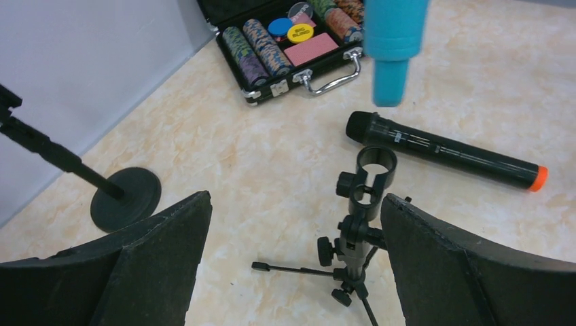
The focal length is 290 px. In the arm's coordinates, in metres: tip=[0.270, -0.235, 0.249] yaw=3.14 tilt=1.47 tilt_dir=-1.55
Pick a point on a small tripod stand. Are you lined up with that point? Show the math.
Small tripod stand: at (358, 242)
Where the gripper would land, going straight down: (315, 250)
Offset right in the picture ≈ 0.031 m
Offset up in the picture ≈ -0.008 m, ignoring height (the point only appears above the landing spot because of the viewpoint)
Picture right, in the arm's axes = (cos(yaw), sin(yaw)) = (cos(3.14), sin(3.14)) = (-1.000, 0.002)
Picture up, in the arm's axes = (-sin(yaw), cos(yaw)) = (-0.002, -1.000)
Move = offset right × picture right + offset up × picture up = 0.031 × (-1.000, 0.002) + (-0.008) × (-0.002, -1.000) = (-0.031, 0.008) m
New position = tip + move = (0.270, -0.235) + (-0.031, 0.008) = (0.239, -0.227) m
Distance to move = √((-0.031)² + 0.008²) = 0.032 m
Lined up (within 0.02 m)? 0.032 ≥ 0.02, so no
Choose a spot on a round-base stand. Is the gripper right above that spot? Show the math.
Round-base stand: at (115, 213)
Where the gripper would land, going straight down: (315, 250)
Offset right in the picture ≈ -0.309 m
Offset up in the picture ≈ 0.112 m
Picture right, in the arm's axes = (cos(yaw), sin(yaw)) = (cos(3.14), sin(3.14)) = (-1.000, 0.002)
Picture up, in the arm's axes = (-sin(yaw), cos(yaw)) = (-0.002, -1.000)
Move = offset right × picture right + offset up × picture up = -0.309 × (-1.000, 0.002) + 0.112 × (-0.002, -1.000) = (0.309, -0.113) m
New position = tip + move = (0.270, -0.235) + (0.309, -0.113) = (0.579, -0.348) m
Distance to move = √(0.309² + (-0.113)²) = 0.329 m
Lined up (within 0.02 m)? 0.329 ≥ 0.02, so no
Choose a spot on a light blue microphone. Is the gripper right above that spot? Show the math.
Light blue microphone: at (394, 17)
Where the gripper would land, going straight down: (315, 250)
Offset right in the picture ≈ 0.061 m
Offset up in the picture ≈ 0.073 m
Picture right, in the arm's axes = (cos(yaw), sin(yaw)) = (cos(3.14), sin(3.14)) = (-1.000, 0.002)
Picture up, in the arm's axes = (-sin(yaw), cos(yaw)) = (-0.002, -1.000)
Move = offset right × picture right + offset up × picture up = 0.061 × (-1.000, 0.002) + 0.073 × (-0.002, -1.000) = (-0.061, -0.073) m
New position = tip + move = (0.270, -0.235) + (-0.061, -0.073) = (0.209, -0.308) m
Distance to move = √((-0.061)² + (-0.073)²) = 0.095 m
Lined up (within 0.02 m)? 0.095 ≥ 0.02, so no
